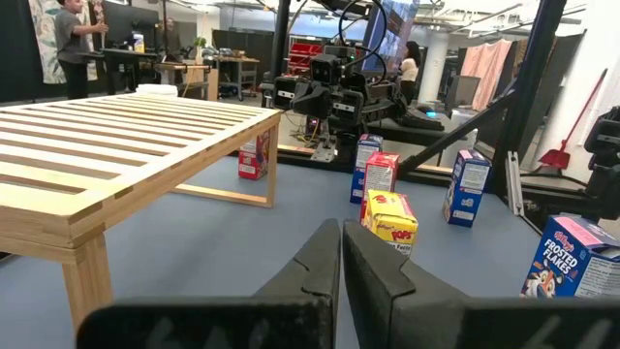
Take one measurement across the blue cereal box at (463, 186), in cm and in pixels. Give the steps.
Actual size ≈ 5.0 cm
Opposite edges: (451, 183), (481, 192)
Size in the image = √((481 − 451)² + (192 − 183)²) = 31 px
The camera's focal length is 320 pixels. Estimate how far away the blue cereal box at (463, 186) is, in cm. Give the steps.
Distance = focal length × actual size / size in the image = 320 × 5.0 / 31 = 51.6 cm
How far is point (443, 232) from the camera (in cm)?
52.5
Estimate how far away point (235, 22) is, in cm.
474.0
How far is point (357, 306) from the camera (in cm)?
8.2
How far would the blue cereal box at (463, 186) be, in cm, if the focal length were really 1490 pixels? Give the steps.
Distance = focal length × actual size / size in the image = 1490 × 5.0 / 31 = 240.3 cm
